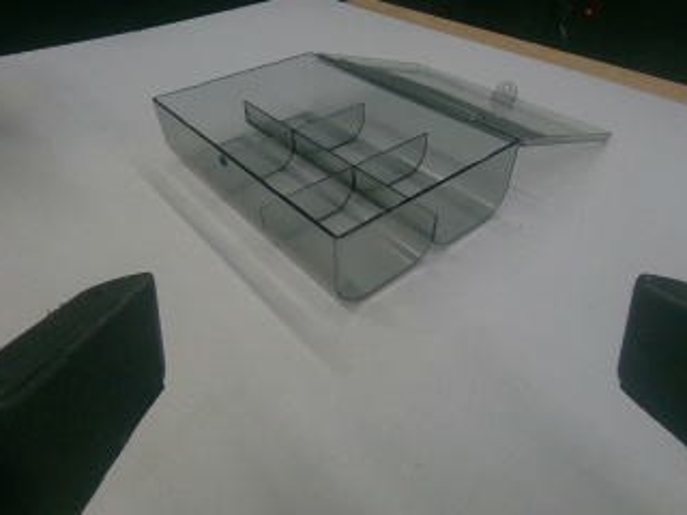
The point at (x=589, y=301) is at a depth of 0.218 m.
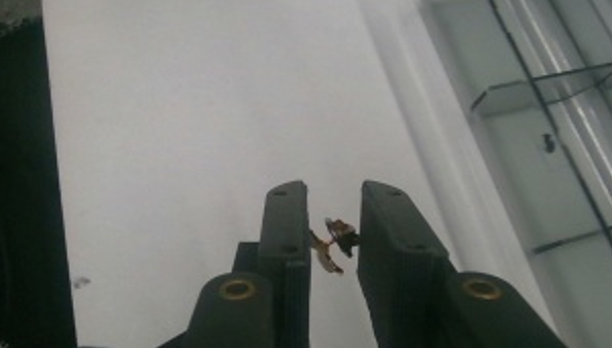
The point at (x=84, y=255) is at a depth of 0.146 m.
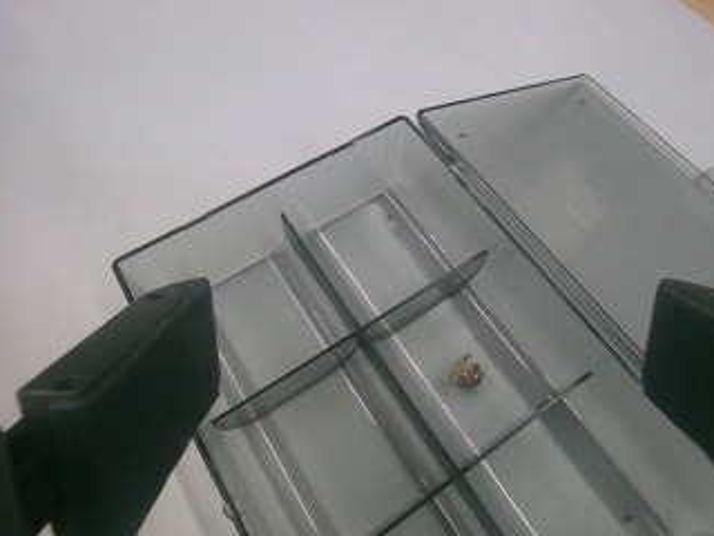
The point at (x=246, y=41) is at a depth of 0.286 m.
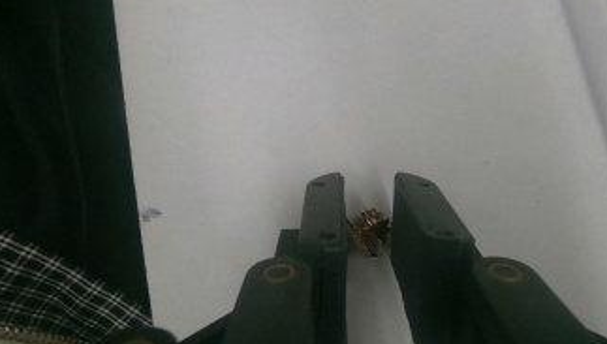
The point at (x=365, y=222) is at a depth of 0.104 m.
